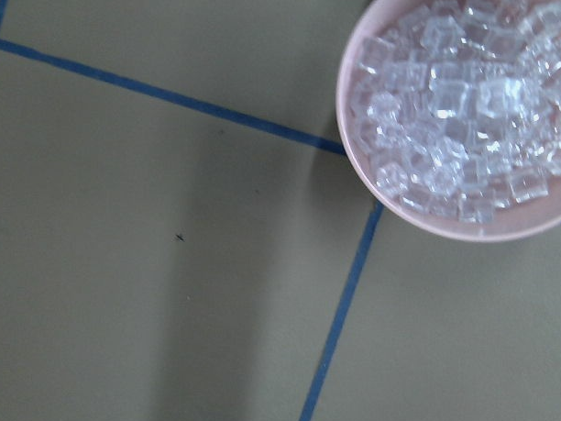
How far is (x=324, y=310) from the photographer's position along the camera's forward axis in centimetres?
39.9

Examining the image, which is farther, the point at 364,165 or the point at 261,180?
the point at 261,180

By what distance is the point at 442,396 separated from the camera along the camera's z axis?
0.395 m

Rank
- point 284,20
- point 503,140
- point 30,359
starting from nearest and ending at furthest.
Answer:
point 503,140, point 284,20, point 30,359

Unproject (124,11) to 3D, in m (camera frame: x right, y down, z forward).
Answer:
(-0.148, -0.188, 0.401)

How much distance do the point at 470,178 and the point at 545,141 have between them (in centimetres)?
6.1

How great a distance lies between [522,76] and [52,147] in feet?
1.358

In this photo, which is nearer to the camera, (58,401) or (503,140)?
(503,140)

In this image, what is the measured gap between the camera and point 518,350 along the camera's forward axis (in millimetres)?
390

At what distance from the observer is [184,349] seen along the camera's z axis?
408 mm

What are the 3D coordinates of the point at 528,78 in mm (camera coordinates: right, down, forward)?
(185, -99, 316)

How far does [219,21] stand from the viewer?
0.396 m

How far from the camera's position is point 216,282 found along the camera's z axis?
0.404m

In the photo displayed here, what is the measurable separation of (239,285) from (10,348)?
238 millimetres

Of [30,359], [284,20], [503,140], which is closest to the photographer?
[503,140]

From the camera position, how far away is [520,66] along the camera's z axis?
318 mm

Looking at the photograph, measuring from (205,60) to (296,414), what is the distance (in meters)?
0.346

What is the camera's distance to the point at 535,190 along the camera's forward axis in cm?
32.5

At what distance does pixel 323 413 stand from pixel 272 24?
368 mm

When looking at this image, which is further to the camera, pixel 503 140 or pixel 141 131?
pixel 141 131

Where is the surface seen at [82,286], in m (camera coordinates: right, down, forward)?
(-0.193, 0.074, 0.412)

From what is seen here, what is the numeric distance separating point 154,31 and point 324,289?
0.953 ft

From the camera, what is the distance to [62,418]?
417mm
